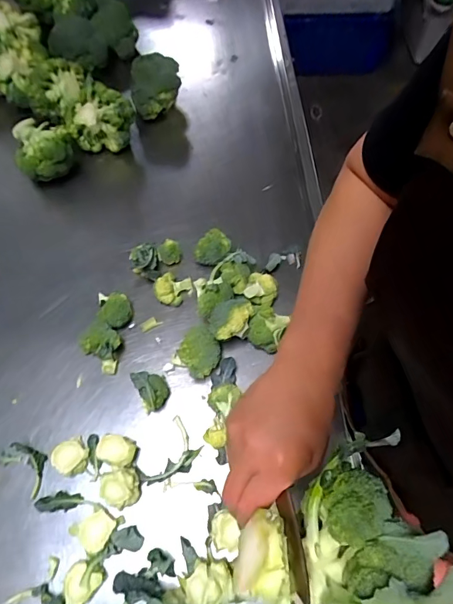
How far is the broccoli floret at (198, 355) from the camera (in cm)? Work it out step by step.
Endpoints: (185, 334), (214, 369)
Real span ≈ 6.9 cm
Span in pixels = √((214 − 185)² + (369 − 334)²) = 45 px
Focal length ≈ 420 px
Depth = focal length × real span ÷ span in pixels = 420 × 6.9 ÷ 45 = 64.4 cm
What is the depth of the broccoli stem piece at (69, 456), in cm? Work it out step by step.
Endpoints: (49, 456), (89, 456)
Real span ≈ 5.7 cm
Span in pixels = 89 − 49 = 40 px
Depth = focal length × real span ÷ span in pixels = 420 × 5.7 ÷ 40 = 59.9 cm
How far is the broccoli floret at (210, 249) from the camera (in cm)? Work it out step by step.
Endpoints: (225, 235), (197, 263)
Real span ≈ 7.0 cm
Span in pixels = √((225 − 197)² + (263 − 235)²) = 40 px
Depth = focal length × real span ÷ span in pixels = 420 × 7.0 ÷ 40 = 73.5 cm
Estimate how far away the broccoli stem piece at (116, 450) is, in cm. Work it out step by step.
Endpoints: (95, 450), (137, 450)
Real span ≈ 6.0 cm
Span in pixels = 137 − 95 = 42 px
Depth = focal length × real span ÷ span in pixels = 420 × 6.0 ÷ 42 = 60.0 cm
